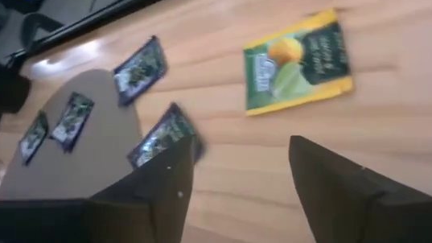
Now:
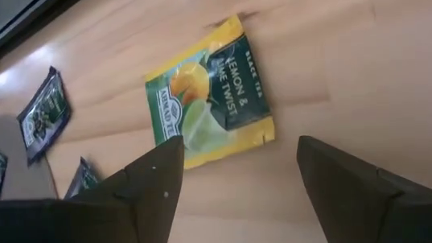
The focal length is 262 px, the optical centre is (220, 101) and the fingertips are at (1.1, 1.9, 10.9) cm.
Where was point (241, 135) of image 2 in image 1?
[322, 88]
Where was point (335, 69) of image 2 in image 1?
[407, 50]
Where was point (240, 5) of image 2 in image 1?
[333, 3]
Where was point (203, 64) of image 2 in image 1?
[298, 39]
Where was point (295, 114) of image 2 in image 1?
[370, 78]
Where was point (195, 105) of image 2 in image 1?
[288, 66]
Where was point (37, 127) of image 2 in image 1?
[132, 78]
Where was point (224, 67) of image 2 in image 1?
[317, 42]
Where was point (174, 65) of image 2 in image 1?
[273, 39]
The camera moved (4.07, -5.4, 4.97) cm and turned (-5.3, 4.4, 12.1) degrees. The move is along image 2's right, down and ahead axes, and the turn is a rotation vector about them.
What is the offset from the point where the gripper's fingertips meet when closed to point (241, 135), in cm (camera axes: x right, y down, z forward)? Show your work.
In image 1: (322, 88)
Lens distortion: small
With the camera's turn undone = (322, 88) rotated by (5.3, -4.4, -12.1) degrees = (293, 46)
Parallax in y = 46 − 135 = -89 px
Pixels from centre = 46 − 101 = -55 px
Depth = (focal length × move down − pixels from centre × move ahead) / parallax = (262 × (-5.4) − (-55) × 4.97) / (-89) = (-1414.8 − (-273.35)) / (-89) = -1141.45 / (-89) = 12.8 cm
Right of the camera = (x − centre x) × depth / focal length = (241 − 220) × 12.8 / 262 = 1.0 cm
Down from the camera = (y − centre y) × depth / focal length = (135 − 101) × 12.8 / 262 = 1.7 cm
From the fingertips = (right, down, depth) − fingertips = (1.0, 1.7, 12.8) − (1.1, 1.9, 10.9) = (-0.1, -0.2, 1.9) cm
If I closed now, would that point be between the fingertips? no
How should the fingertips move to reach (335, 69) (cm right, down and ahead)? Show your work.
In image 1: (407, 50)
Lens distortion: small
With the camera's turn undone = (407, 50) rotated by (5.3, -4.4, -12.1) degrees = (366, -8)
Parallax in y = -8 − 69 = -77 px
Pixels from centre = -8 − 101 = -109 px
Depth = (focal length × move down − pixels from centre × move ahead) / parallax = (262 × (-5.4) − (-109) × 4.97) / (-77) = (-1414.8 − (-541.73)) / (-77) = -873.07 / (-77) = 11.3 cm
Right of the camera = (x − centre x) × depth / focal length = (335 − 220) × 11.3 / 262 = 5.0 cm
Down from the camera = (y − centre y) × depth / focal length = (69 − 101) × 11.3 / 262 = -1.4 cm
From the fingertips = (right, down, depth) − fingertips = (5.0, -1.4, 11.3) − (1.1, 1.9, 10.9) = (3.9, -3.3, 0.4) cm
If I closed now, would that point be between the fingertips? no
